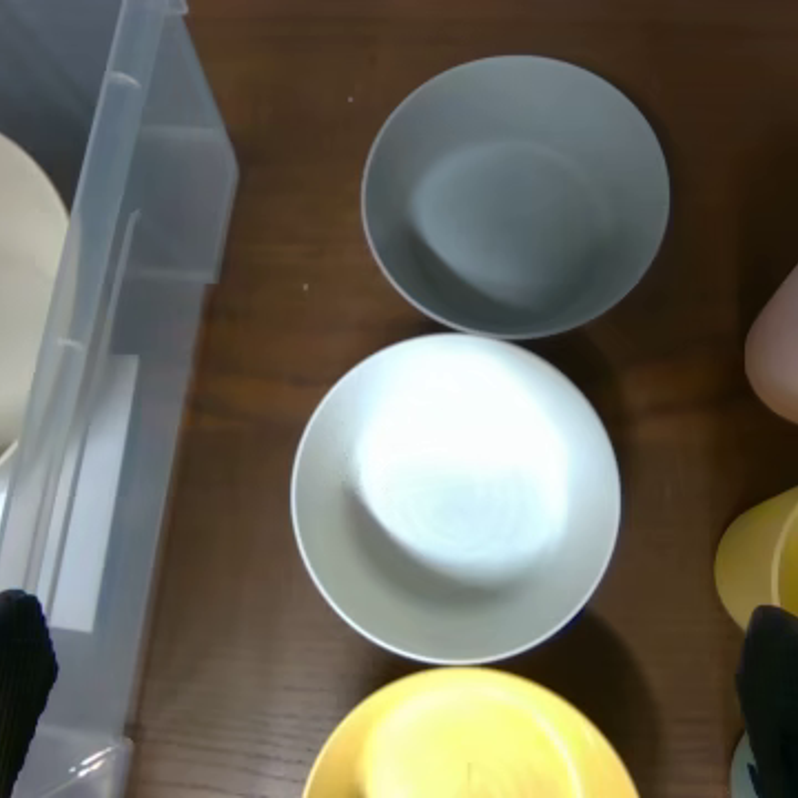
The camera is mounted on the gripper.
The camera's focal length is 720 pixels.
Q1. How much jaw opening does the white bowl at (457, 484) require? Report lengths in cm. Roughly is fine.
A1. 12 cm.

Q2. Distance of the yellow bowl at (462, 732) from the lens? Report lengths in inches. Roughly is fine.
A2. 11 in.

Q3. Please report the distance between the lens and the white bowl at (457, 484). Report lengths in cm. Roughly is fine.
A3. 30 cm.

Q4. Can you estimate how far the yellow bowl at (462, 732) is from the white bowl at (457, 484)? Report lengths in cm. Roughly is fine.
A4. 10 cm.

